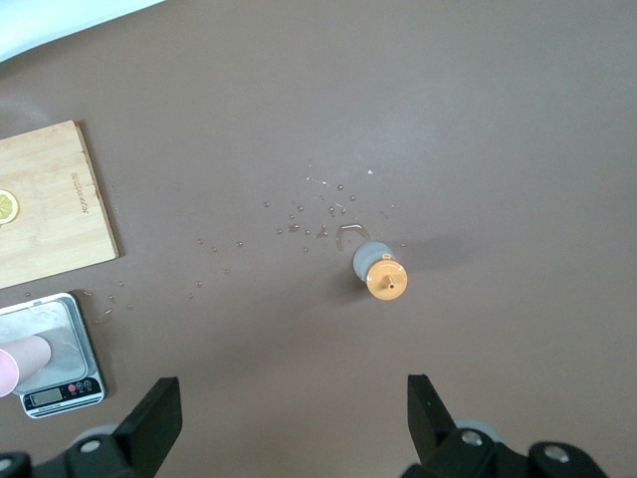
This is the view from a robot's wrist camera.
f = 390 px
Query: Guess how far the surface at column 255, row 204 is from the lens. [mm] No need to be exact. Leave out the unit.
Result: 656
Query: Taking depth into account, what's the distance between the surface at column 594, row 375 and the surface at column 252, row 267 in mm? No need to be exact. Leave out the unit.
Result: 628
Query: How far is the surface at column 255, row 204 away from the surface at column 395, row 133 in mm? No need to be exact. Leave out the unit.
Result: 263
